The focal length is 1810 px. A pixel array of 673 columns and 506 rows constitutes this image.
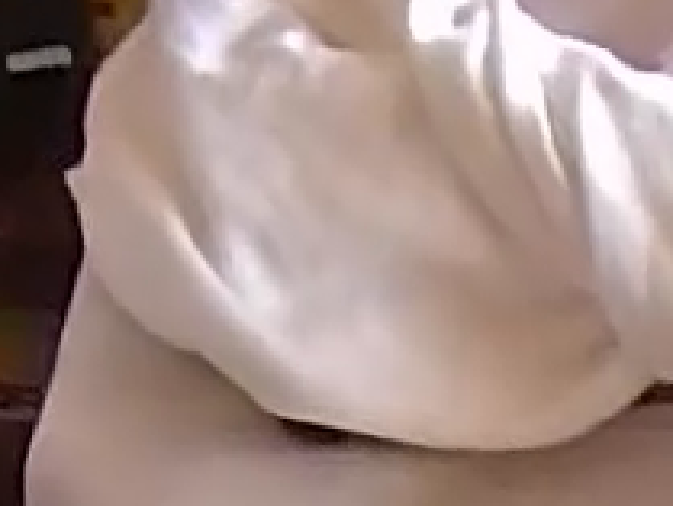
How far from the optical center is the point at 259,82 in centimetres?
38.2

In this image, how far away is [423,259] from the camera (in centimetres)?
36.5

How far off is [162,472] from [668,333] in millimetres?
105

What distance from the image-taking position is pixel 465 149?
353 millimetres

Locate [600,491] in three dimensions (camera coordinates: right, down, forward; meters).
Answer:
(0.054, 0.049, 0.365)

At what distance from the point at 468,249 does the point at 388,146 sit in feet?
0.089

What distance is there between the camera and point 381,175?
0.365m

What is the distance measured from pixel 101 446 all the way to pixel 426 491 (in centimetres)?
6.7

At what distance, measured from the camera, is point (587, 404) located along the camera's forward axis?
1.170 ft

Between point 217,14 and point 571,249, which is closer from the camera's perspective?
point 571,249

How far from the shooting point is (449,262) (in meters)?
0.361

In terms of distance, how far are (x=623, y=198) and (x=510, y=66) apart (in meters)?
0.043

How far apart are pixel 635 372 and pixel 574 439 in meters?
0.025

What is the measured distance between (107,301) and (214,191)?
3.2cm

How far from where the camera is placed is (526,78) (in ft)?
1.173

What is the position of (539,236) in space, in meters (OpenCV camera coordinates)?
(0.039, -0.003, 0.348)

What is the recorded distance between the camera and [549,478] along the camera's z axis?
1.206ft

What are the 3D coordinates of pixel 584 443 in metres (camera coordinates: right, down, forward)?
(0.051, 0.039, 0.372)

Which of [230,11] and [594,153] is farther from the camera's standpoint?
[230,11]

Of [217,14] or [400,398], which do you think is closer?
[400,398]

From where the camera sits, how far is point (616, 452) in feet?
1.215
